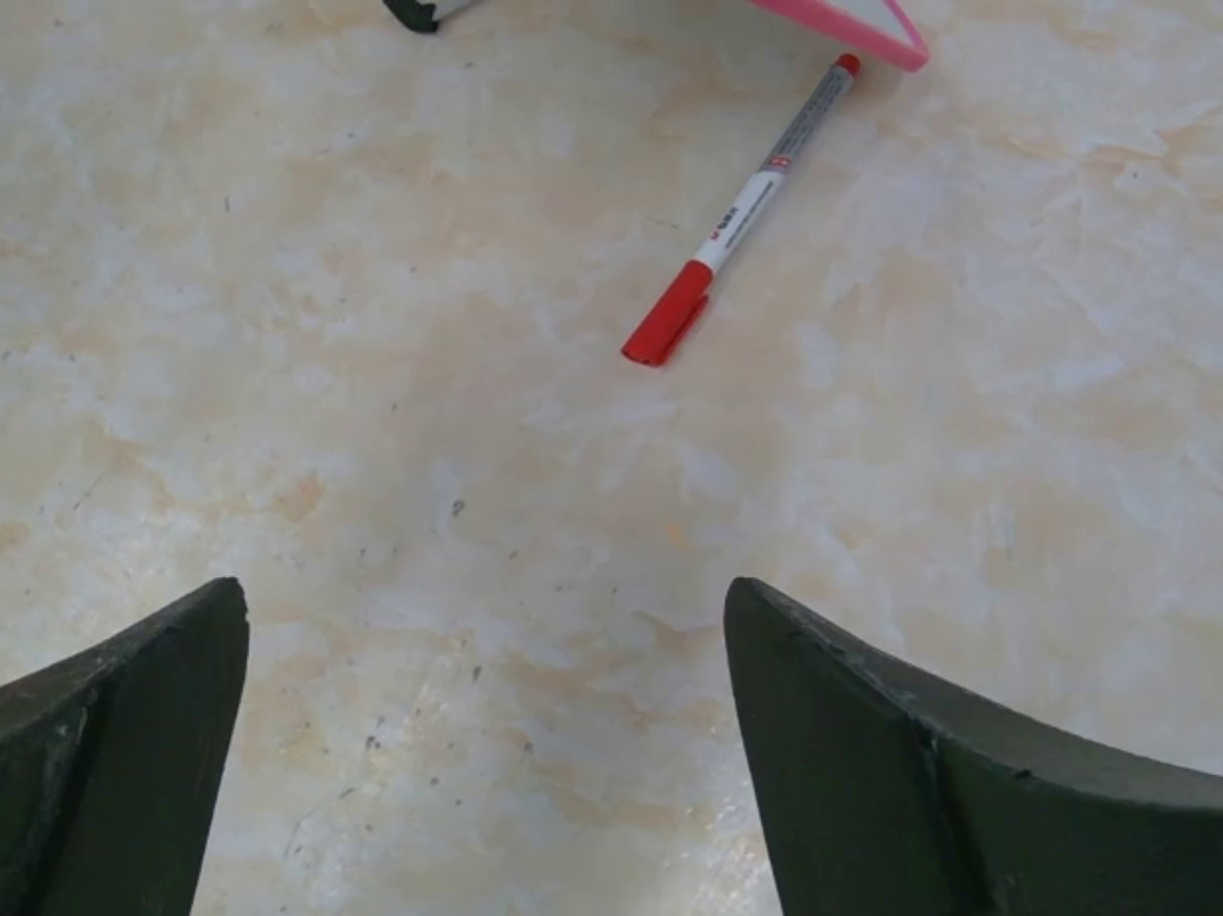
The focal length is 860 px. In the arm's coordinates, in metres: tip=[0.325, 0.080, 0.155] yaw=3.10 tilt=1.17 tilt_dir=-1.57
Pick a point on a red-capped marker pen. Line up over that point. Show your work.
Red-capped marker pen: at (666, 327)
Spot straight below the gripper: (543, 670)
Error right in the picture ≈ 0.044 m
Error up in the picture ≈ 0.115 m
Picture right, in the arm's axes = (cos(yaw), sin(yaw)) = (cos(3.10), sin(3.10)) = (-0.999, 0.042)
Picture up, in the arm's axes = (-sin(yaw), cos(yaw)) = (-0.042, -0.999)
Move = error right × picture right + error up × picture up = 0.044 × (-0.999, 0.042) + 0.115 × (-0.042, -0.999) = (-0.049, -0.113) m
Goal = tip + move = (0.325, 0.080) + (-0.049, -0.113) = (0.276, -0.033) m
Length of the move = √((-0.049)² + (-0.113)²) = 0.123 m
Lined up to begin with (within 0.02 m)? 0.123 ≥ 0.02, so no
